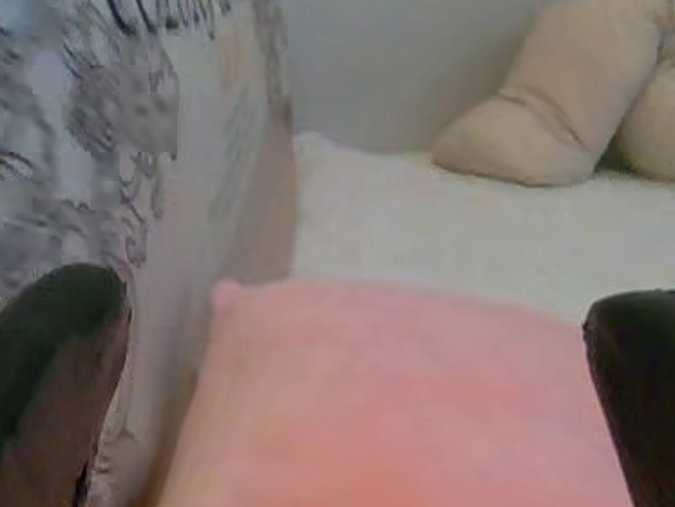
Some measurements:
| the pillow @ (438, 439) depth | 266 mm. |
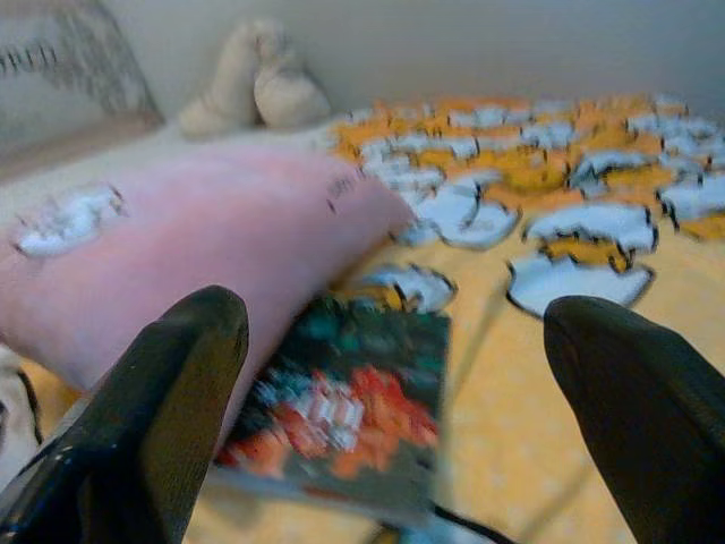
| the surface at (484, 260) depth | 479 mm. |
